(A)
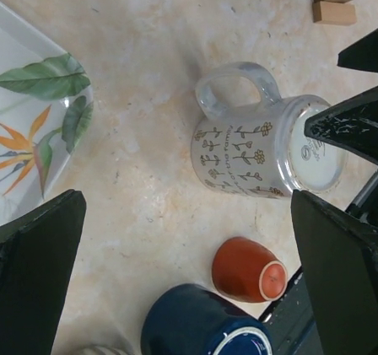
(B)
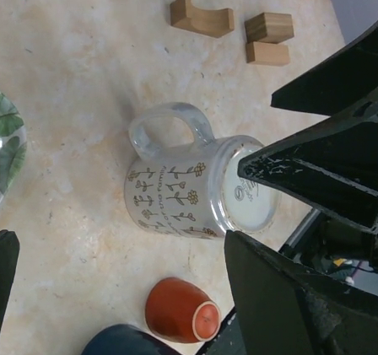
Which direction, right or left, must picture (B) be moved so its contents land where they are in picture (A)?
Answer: right
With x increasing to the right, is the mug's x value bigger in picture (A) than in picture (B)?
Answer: yes
